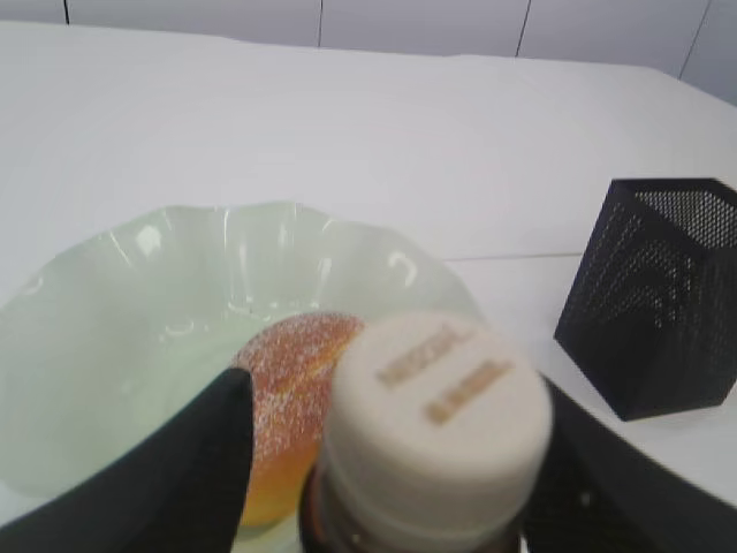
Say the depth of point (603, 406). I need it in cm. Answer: About 31.7 centimetres.
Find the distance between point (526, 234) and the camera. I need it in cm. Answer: About 47.5 centimetres.
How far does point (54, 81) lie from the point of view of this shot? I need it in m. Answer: About 0.632 metres.
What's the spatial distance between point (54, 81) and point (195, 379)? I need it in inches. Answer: About 19.5 inches.
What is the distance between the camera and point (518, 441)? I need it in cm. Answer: About 7.6 centimetres.
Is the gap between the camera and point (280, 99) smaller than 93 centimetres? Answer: Yes.
